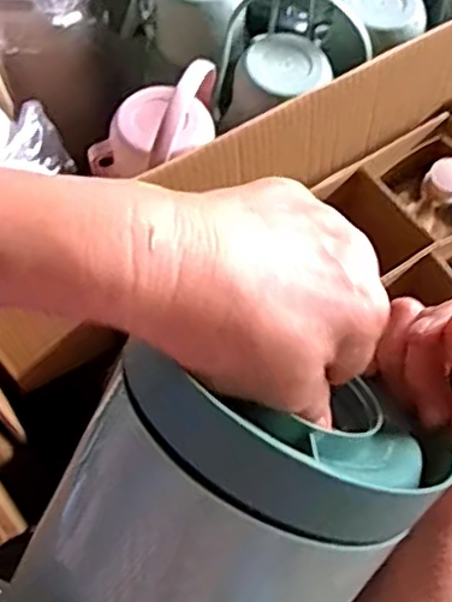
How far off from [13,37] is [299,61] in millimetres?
308

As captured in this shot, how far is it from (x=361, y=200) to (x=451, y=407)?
1.466 ft

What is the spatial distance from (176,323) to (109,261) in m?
0.03

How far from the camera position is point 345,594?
11.50 inches

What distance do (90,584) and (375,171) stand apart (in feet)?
1.86

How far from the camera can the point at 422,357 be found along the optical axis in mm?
307

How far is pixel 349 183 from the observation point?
719 mm

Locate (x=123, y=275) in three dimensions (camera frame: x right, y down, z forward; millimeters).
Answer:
(-31, -7, 219)

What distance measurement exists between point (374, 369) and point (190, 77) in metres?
0.39

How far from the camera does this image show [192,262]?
22.5 centimetres

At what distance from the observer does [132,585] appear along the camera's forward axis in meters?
0.28

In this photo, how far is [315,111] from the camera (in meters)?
0.64

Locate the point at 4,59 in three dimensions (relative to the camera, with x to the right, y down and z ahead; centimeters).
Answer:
(-23.3, -25.5, 78.2)

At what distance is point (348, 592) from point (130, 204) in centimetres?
18.3

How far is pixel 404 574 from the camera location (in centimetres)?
31.1

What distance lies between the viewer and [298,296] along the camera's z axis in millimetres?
233

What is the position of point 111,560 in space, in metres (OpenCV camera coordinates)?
(-0.044, 0.102, 0.281)

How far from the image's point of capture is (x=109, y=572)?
11.06 inches
